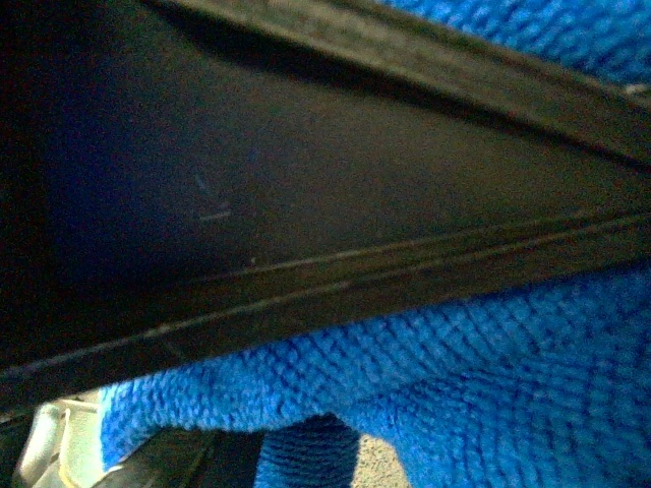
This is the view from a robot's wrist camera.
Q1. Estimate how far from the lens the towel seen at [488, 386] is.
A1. 63 millimetres

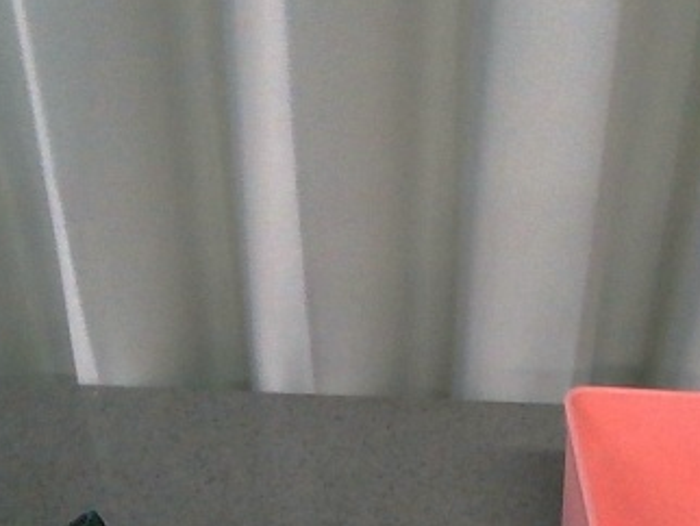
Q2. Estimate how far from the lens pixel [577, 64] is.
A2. 559 millimetres

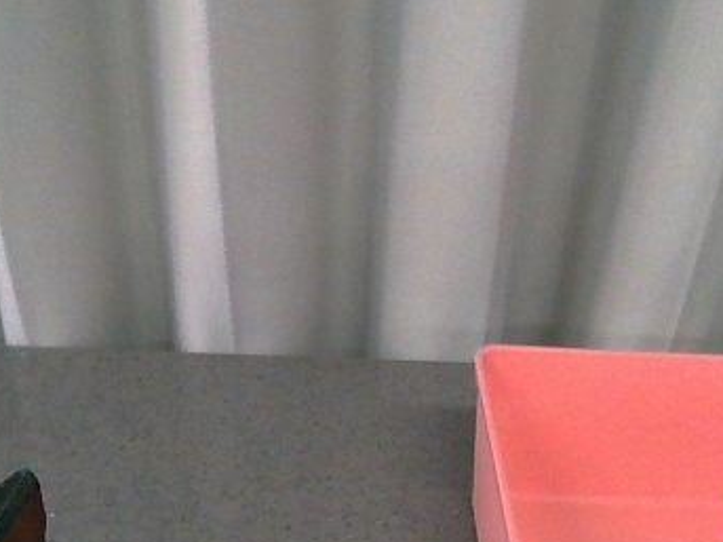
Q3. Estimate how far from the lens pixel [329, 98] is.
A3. 612 millimetres

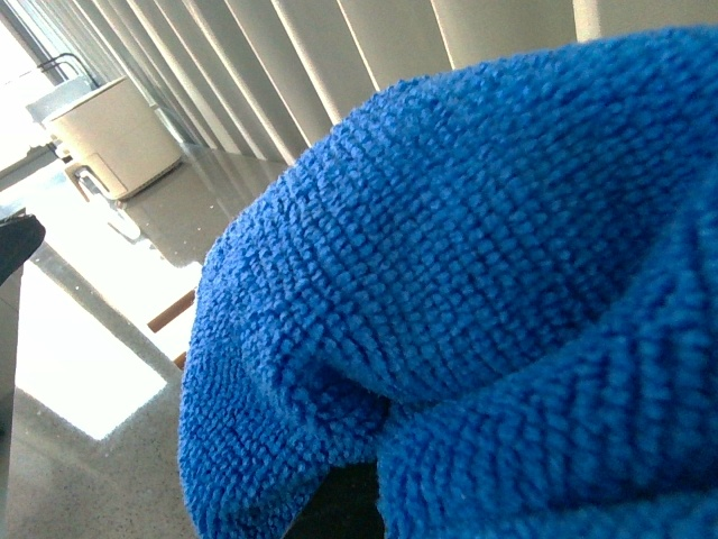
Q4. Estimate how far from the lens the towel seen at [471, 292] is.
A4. 62 millimetres

